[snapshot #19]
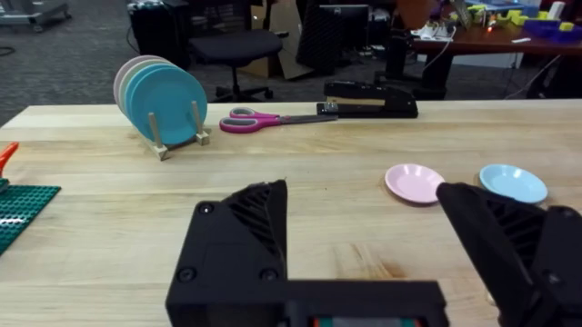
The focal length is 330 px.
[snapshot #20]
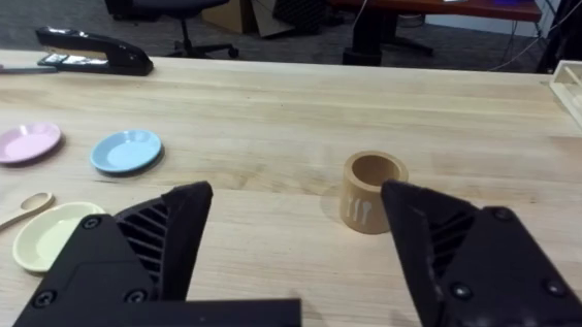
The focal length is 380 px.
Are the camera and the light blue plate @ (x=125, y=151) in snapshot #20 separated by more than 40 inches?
No
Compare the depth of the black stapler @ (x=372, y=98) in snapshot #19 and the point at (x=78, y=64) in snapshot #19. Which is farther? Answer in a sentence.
The more distant is the point at (x=78, y=64) in snapshot #19.
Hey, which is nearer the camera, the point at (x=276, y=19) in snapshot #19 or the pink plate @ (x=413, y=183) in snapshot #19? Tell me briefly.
Closer: the pink plate @ (x=413, y=183) in snapshot #19
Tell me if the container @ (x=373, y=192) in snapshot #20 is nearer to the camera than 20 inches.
Yes
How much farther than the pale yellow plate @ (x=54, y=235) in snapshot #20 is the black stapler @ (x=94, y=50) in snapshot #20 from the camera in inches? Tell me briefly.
Roughly 9.6 inches.
